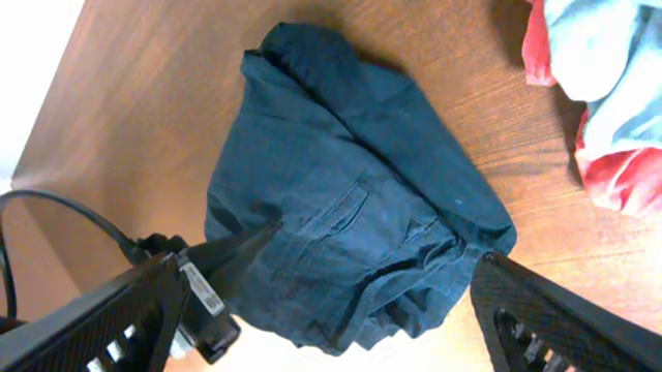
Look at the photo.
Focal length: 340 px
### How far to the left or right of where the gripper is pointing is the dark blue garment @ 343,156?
Roughly 0.01 m right for the dark blue garment @ 343,156.

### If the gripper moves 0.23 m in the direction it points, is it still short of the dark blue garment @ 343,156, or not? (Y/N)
N

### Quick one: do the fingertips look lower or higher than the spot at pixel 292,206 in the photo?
In the photo, the fingertips appear lower than the spot at pixel 292,206.

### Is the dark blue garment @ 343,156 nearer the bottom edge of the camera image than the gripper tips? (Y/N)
N.

